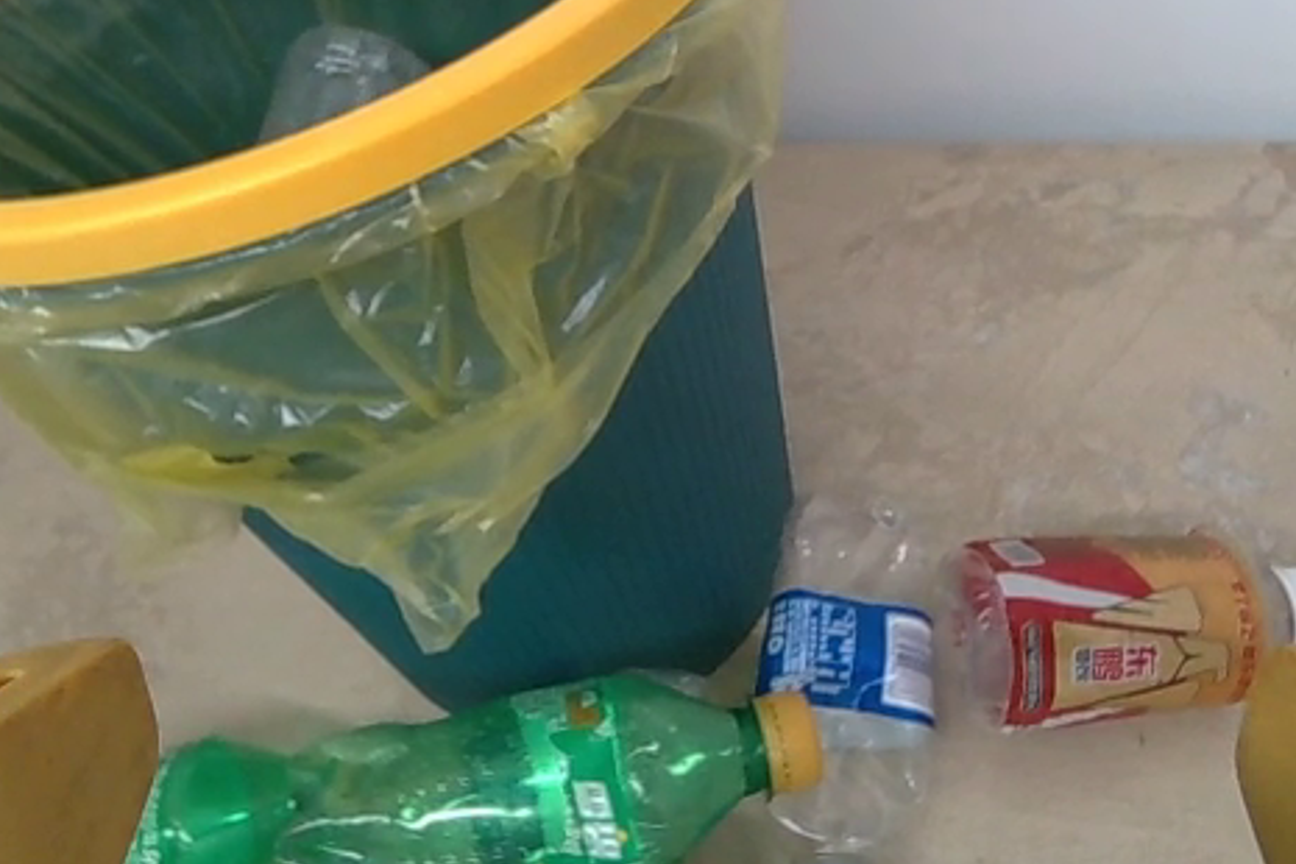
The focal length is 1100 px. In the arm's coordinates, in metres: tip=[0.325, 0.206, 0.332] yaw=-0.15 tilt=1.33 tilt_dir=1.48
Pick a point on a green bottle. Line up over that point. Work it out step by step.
Green bottle: at (472, 809)
Spot straight below the gripper: below the image
Error right in the image ≈ -0.117 m
Error up in the image ≈ 0.094 m
Image right, in the arm's axes = (cos(yaw), sin(yaw)) = (cos(-0.15), sin(-0.15)) = (0.989, -0.149)
Image up, in the arm's axes = (-sin(yaw), cos(yaw)) = (0.149, 0.989)
Move = error right × image right + error up × image up = -0.117 × (0.989, -0.149) + 0.094 × (0.149, 0.989) = (-0.102, 0.110) m
Target = tip + move = (0.325, 0.206) + (-0.102, 0.110) = (0.223, 0.316) m
Distance to move = √((-0.102)² + 0.110²) = 0.150 m
Lined up before moving (within 0.02 m)? 0.150 ≥ 0.02, so no
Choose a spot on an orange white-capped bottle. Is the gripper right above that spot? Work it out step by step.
Orange white-capped bottle: at (1113, 628)
Spot straight below the gripper: below the image
Error right in the image ≈ 0.080 m
Error up in the image ≈ 0.153 m
Image right, in the arm's axes = (cos(yaw), sin(yaw)) = (cos(-0.15), sin(-0.15)) = (0.989, -0.149)
Image up, in the arm's axes = (-sin(yaw), cos(yaw)) = (0.149, 0.989)
Move = error right × image right + error up × image up = 0.080 × (0.989, -0.149) + 0.153 × (0.149, 0.989) = (0.102, 0.139) m
Target = tip + move = (0.325, 0.206) + (0.102, 0.139) = (0.427, 0.345) m
Distance to move = √(0.102² + 0.139²) = 0.172 m
Lined up (within 0.02 m)? 0.172 ≥ 0.02, so no
